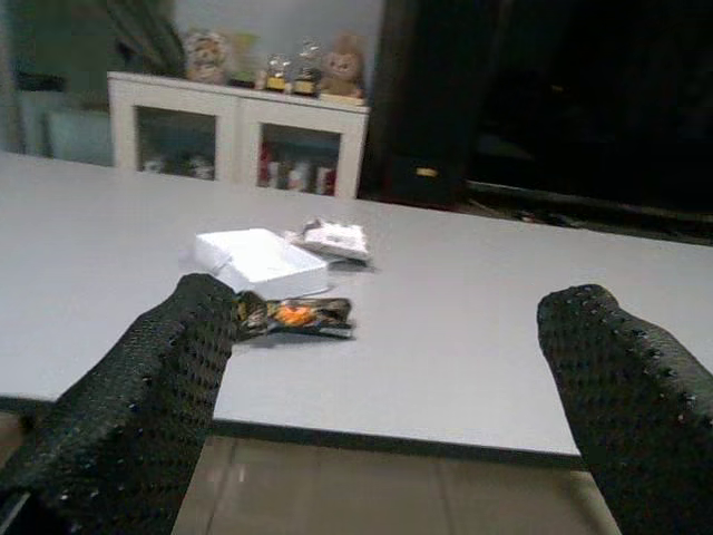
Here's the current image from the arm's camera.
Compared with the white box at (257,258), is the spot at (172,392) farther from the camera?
No.
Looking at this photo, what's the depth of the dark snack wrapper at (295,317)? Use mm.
Roughly 395 millimetres.
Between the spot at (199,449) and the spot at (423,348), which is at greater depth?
It would be the spot at (423,348).
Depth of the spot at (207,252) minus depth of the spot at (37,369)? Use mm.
The gap is 196 millimetres.
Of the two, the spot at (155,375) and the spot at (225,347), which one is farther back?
The spot at (225,347), I'd say.
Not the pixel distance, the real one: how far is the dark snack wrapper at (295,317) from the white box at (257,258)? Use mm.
My estimate is 203 millimetres.
